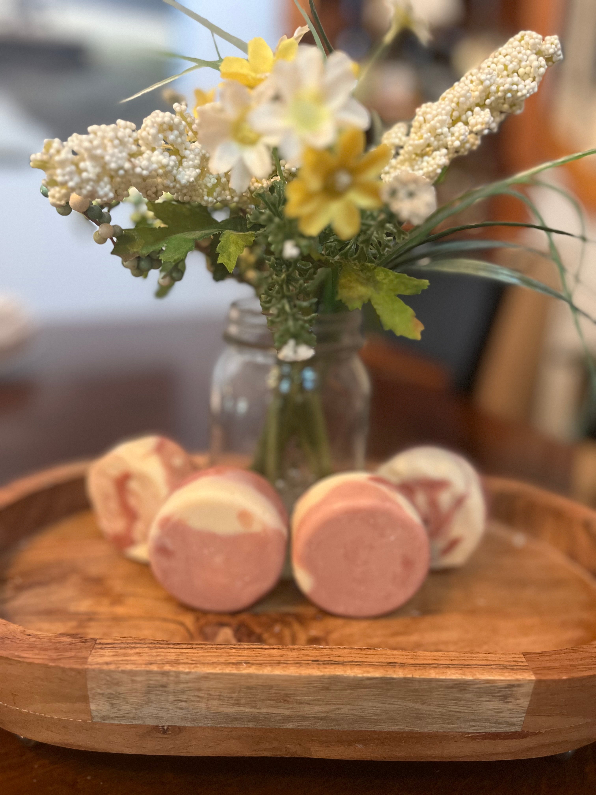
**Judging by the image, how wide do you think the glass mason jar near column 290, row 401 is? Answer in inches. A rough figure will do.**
Probably around 3 in.

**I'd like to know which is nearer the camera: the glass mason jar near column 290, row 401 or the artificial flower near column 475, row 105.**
Pretty sure it's the artificial flower.

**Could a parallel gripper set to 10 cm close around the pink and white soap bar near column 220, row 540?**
yes

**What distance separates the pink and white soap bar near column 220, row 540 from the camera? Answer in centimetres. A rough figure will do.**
Maybe 47 cm.

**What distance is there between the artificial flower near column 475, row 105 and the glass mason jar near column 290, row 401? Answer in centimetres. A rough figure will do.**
It comes to 18 cm.

